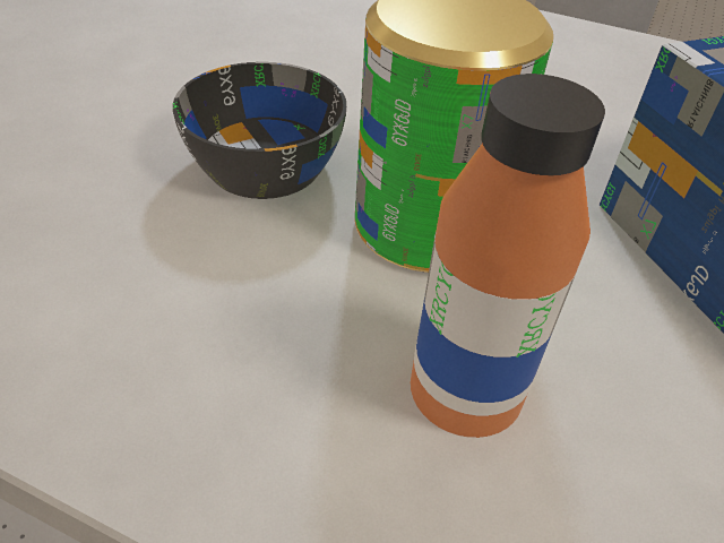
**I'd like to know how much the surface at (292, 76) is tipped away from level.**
83°

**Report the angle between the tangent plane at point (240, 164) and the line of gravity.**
11°

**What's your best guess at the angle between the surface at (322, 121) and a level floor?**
68°

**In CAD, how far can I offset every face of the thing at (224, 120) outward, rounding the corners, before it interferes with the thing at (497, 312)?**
11 cm

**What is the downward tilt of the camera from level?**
44°

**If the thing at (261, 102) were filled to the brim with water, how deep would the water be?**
3 cm

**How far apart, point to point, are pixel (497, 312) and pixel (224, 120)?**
23 cm

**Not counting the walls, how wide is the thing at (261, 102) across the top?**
8 cm

